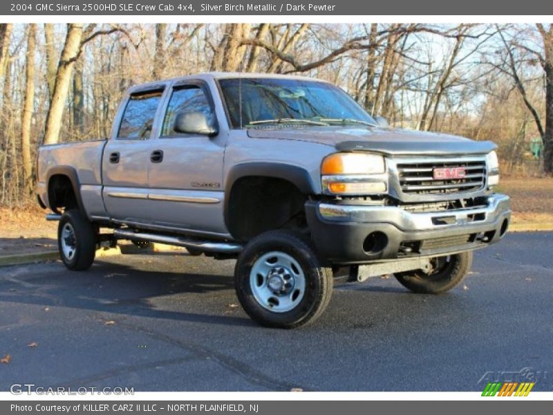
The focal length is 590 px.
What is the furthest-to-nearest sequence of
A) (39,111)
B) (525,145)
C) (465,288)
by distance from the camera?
(525,145)
(39,111)
(465,288)

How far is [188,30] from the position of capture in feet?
62.5

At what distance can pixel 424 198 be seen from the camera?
4.75 m

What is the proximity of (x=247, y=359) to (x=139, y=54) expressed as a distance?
39.4 feet

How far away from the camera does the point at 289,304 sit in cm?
500

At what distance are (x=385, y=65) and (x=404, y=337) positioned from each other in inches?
561

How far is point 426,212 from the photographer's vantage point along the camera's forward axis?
187 inches

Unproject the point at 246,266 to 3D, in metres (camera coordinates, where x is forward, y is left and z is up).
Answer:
(5.12, 0.26, -0.51)

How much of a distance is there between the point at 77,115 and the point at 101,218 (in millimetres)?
18202

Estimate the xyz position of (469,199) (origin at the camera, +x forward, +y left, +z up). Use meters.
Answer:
(5.14, -1.66, 0.07)

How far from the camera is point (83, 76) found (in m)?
23.8

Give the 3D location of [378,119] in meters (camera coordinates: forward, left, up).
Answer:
(6.53, -1.12, 0.97)

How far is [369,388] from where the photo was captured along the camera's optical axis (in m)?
3.79

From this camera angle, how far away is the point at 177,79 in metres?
6.48

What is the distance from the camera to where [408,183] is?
4.71m

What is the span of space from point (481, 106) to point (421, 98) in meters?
8.32

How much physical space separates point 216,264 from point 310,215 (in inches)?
155

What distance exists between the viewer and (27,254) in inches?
332

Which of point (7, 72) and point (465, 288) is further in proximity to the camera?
point (7, 72)

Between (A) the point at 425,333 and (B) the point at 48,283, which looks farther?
(B) the point at 48,283

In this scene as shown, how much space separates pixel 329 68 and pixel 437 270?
61.3ft

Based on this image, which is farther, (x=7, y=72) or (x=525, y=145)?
(x=525, y=145)

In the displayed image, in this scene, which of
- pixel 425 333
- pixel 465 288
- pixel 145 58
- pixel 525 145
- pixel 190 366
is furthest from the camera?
pixel 525 145
